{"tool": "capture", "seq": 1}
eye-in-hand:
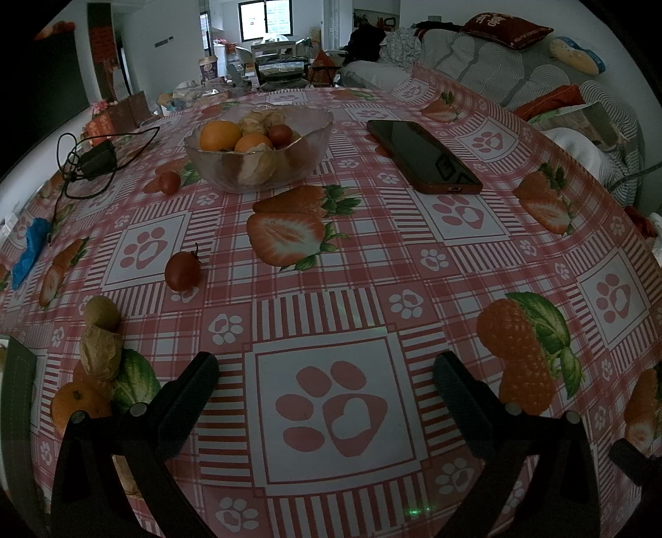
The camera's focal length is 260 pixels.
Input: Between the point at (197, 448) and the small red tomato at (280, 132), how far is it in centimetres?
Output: 22.5 cm
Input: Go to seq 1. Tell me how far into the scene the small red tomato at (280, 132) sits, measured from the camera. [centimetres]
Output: 18.6 cm
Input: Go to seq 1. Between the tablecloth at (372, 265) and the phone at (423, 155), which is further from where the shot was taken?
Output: The phone
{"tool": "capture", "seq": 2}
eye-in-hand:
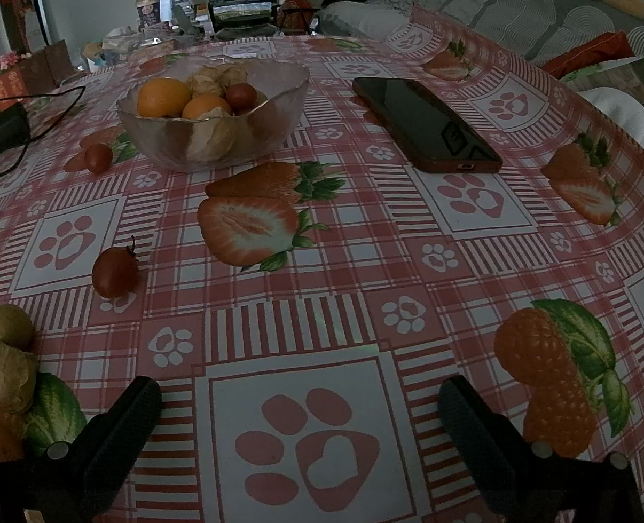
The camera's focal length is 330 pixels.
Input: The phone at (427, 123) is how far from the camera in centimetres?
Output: 23.1 cm
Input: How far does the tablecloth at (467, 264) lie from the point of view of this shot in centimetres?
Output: 15.3 cm
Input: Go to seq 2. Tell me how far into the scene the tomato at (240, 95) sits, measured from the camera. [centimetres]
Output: 19.1 cm
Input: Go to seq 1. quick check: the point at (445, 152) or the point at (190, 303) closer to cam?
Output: The point at (190, 303)
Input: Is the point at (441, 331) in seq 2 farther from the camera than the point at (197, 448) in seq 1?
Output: Yes
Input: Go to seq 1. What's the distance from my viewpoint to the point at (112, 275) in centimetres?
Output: 14.4 cm
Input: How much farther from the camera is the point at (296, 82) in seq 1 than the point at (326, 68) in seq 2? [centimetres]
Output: 24.4 cm
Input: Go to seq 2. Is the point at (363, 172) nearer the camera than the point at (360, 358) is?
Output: No
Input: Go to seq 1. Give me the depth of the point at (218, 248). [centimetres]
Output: 15.6 cm
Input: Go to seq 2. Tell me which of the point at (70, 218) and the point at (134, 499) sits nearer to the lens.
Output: The point at (134, 499)
